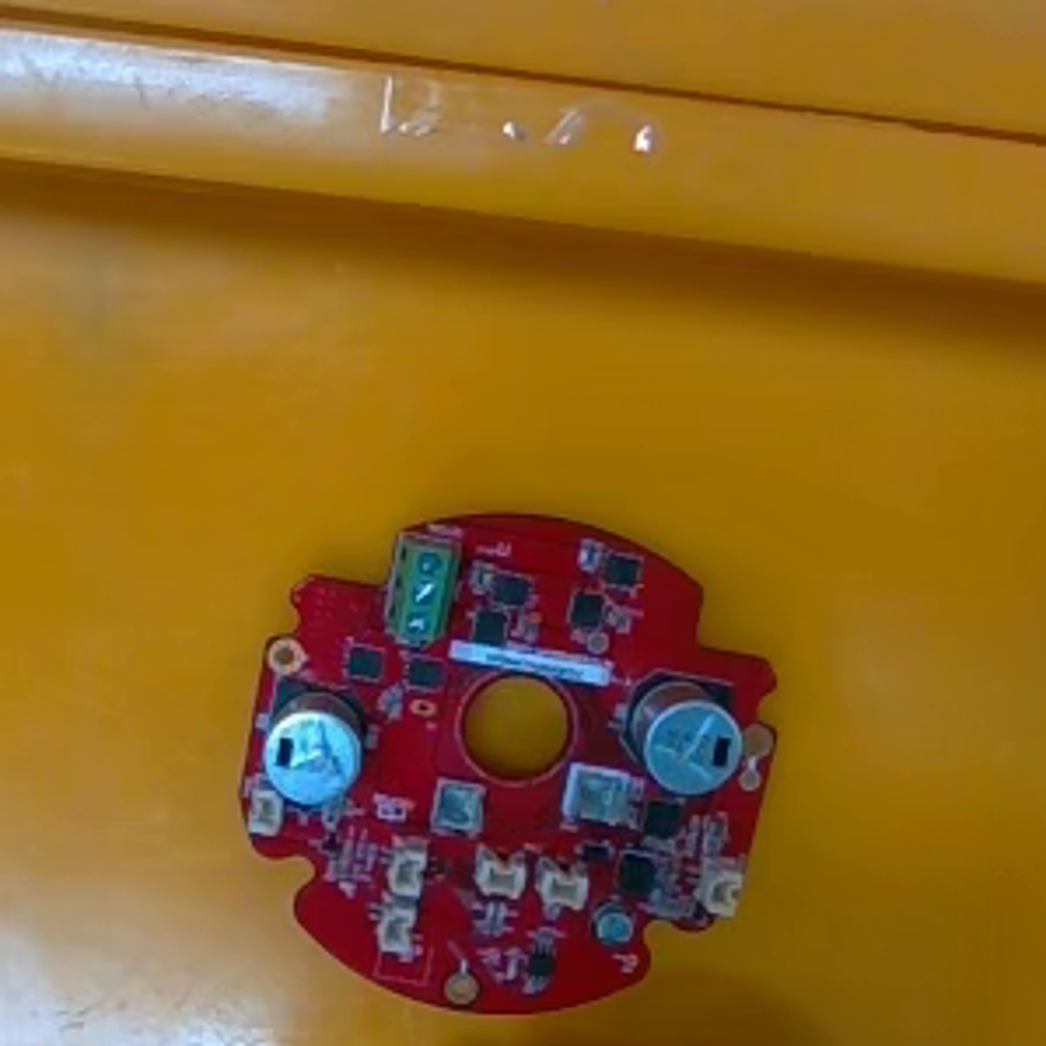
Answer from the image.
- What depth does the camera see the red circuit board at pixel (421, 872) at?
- ~24.6 cm
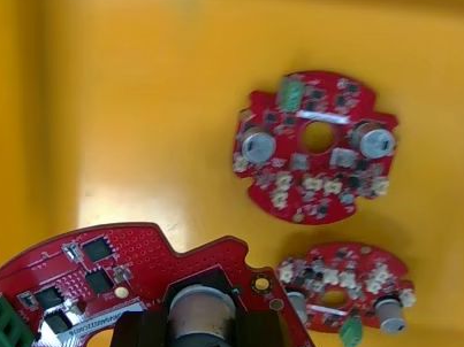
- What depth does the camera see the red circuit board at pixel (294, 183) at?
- ~26.0 cm
